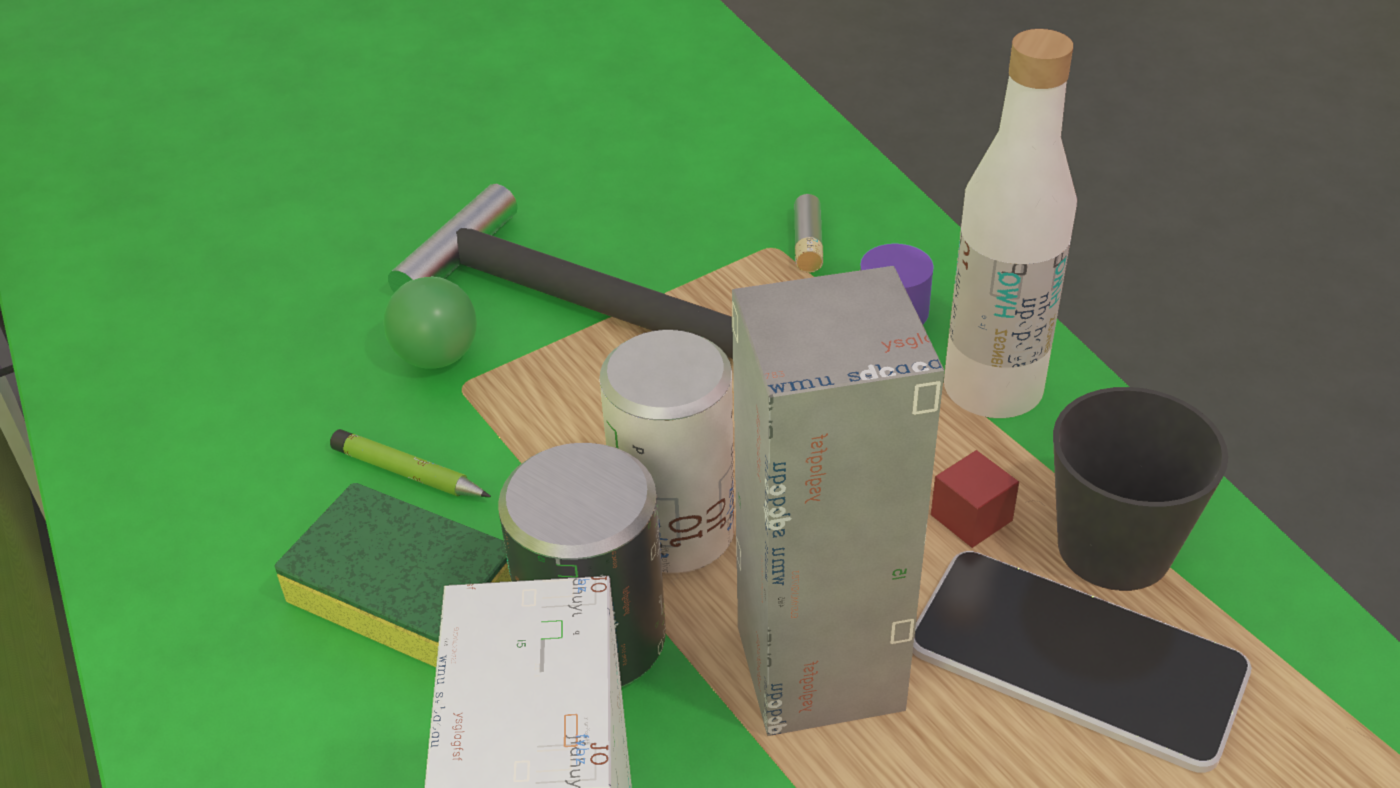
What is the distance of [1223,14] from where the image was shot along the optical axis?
257.6 cm

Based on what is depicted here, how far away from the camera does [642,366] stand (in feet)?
2.406

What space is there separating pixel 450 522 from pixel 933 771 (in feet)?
0.923

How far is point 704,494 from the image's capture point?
0.754 m

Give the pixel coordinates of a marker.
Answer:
(404, 464)

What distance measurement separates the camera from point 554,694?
547 mm

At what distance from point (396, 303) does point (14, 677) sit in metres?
0.652

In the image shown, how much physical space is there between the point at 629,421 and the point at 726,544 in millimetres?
114

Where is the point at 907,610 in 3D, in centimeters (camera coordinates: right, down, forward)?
(9.4, 9.8, 66.9)

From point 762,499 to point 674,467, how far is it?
0.123 meters

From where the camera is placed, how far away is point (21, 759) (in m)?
1.200

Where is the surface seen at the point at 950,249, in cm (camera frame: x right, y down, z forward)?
(17.0, -9.8, 99.8)

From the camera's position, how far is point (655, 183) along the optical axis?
1.065m

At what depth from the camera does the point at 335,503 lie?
0.798 meters

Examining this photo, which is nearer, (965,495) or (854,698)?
(854,698)

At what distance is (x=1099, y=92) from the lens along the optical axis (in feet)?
7.871

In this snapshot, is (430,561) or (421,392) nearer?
(430,561)

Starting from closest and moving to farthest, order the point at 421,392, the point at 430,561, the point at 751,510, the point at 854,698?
the point at 751,510 → the point at 854,698 → the point at 430,561 → the point at 421,392
